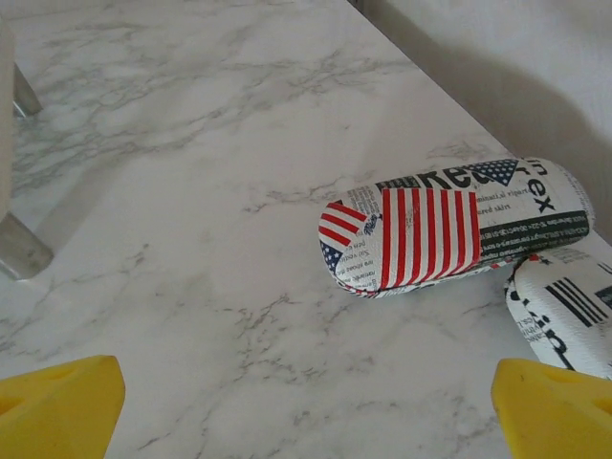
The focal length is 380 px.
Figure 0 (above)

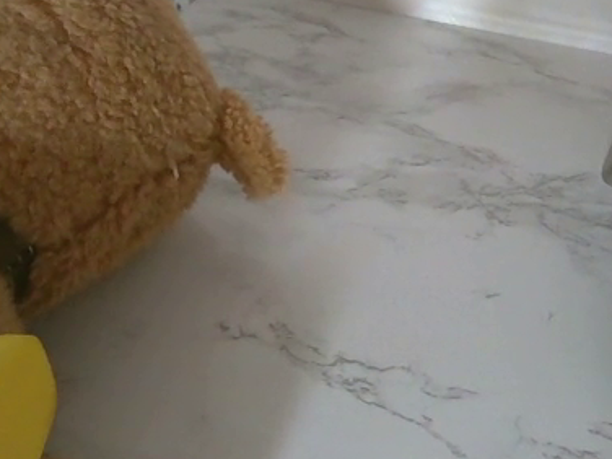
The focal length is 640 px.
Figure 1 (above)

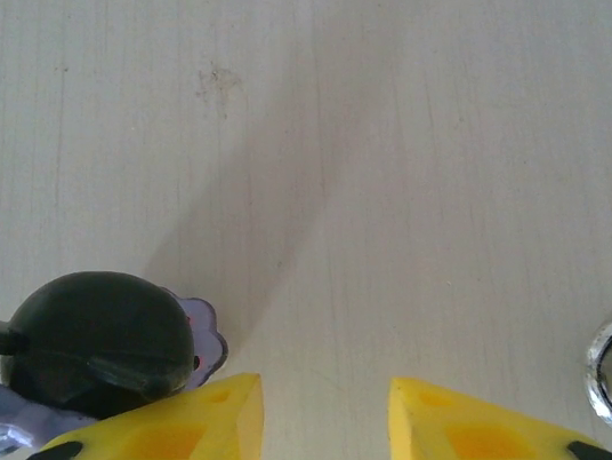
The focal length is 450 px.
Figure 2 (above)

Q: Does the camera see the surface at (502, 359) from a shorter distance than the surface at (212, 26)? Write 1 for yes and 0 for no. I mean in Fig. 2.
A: 1
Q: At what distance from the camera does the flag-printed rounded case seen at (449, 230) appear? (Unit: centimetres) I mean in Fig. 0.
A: 19.9 cm
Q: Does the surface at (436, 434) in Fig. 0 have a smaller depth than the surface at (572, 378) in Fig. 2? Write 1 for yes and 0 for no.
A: 0
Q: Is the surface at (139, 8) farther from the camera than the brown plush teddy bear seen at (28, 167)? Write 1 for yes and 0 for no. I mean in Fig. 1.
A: 1
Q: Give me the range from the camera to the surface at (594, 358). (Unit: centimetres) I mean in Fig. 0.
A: 15.8 cm
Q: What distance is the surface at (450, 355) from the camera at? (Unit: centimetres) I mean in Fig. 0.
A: 19.3 cm
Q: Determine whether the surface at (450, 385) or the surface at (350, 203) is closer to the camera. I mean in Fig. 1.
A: the surface at (450, 385)
